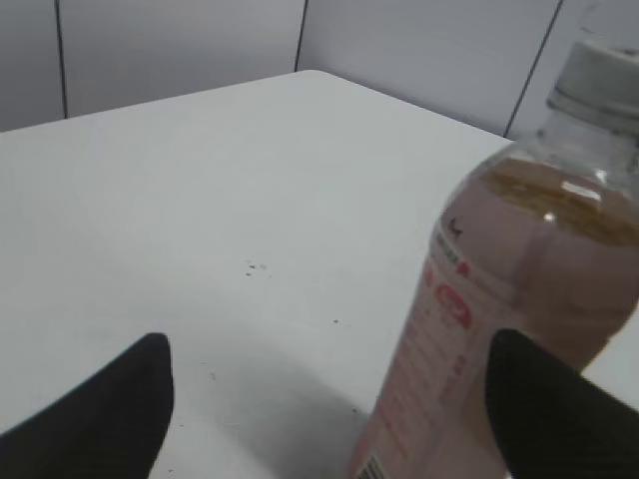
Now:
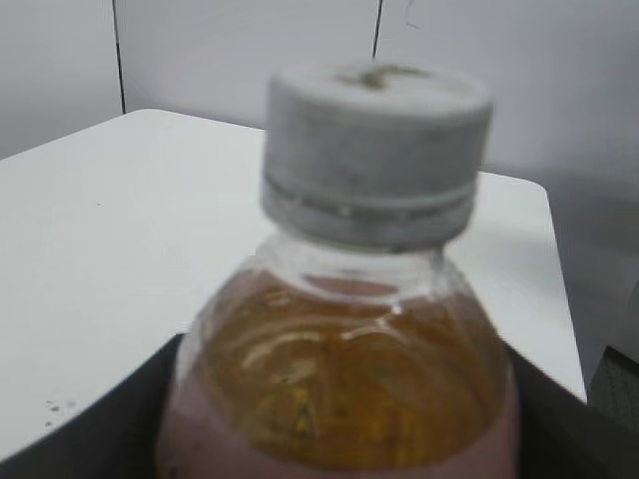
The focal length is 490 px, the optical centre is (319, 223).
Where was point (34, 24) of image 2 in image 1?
out of view
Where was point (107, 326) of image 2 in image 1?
[286, 225]
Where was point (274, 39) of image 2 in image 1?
[447, 25]
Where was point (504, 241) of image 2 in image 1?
hidden
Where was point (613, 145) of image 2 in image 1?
out of view
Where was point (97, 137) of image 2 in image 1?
[277, 87]
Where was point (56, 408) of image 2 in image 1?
[253, 266]
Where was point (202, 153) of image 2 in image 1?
[361, 116]
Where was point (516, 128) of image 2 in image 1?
out of view
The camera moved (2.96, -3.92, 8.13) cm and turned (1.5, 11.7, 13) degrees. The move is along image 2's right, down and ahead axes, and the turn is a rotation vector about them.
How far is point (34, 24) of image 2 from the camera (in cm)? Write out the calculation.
Same point in image 1: out of view, so can't triangulate
Estimated depth ≈ 61.9 cm
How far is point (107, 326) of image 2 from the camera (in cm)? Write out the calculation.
Same point in image 1: (286, 225)
Lens distortion: small
With the camera's turn undone = (286, 225) rotated by (-1.5, -11.7, -13) degrees = (186, 257)
Shift in x = 186 - 107 = 79 px
Pixels from centre = 186 - 319 = -133 px
Depth = (focal length * move right - pixels from centre * move ahead) / shift = (490 * 2.96 - (-133) * 8.13) / 79 = (1450.4 - (-1081.29)) / 79 = 2531.69 / 79 = 32.0 cm
